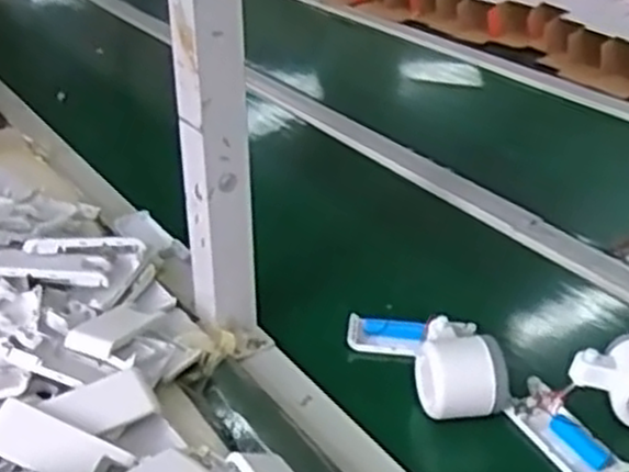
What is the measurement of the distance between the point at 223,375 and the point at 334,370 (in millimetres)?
94

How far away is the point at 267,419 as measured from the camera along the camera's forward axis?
59.6 centimetres

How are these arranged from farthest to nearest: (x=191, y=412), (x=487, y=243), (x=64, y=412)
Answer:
(x=487, y=243), (x=191, y=412), (x=64, y=412)

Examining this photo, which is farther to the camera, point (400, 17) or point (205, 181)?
point (400, 17)

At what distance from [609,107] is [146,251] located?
725 mm

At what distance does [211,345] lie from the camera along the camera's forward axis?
26.83 inches

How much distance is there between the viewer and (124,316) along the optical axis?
26.85 inches

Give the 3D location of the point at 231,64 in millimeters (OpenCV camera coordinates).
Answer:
(-60, -123, 596)

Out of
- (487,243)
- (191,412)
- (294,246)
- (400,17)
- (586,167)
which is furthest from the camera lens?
(586,167)

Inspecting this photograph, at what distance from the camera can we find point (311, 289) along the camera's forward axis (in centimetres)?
74.2

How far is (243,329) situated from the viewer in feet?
2.294

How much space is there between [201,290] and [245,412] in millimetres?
120

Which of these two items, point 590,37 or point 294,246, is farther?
point 590,37

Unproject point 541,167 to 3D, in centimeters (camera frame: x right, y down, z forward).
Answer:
(65.3, -19.7, 248.1)

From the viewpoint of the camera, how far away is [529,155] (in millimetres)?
2535

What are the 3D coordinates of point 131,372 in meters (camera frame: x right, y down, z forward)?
(-0.132, 0.098, 0.590)

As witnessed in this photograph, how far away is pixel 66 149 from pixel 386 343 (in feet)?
1.678

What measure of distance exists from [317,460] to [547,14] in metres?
1.037

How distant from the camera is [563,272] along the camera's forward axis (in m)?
0.842

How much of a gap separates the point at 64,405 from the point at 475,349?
297mm

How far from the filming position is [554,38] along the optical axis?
133.5 centimetres

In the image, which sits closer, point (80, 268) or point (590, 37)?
point (80, 268)

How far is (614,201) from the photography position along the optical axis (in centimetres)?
230.8
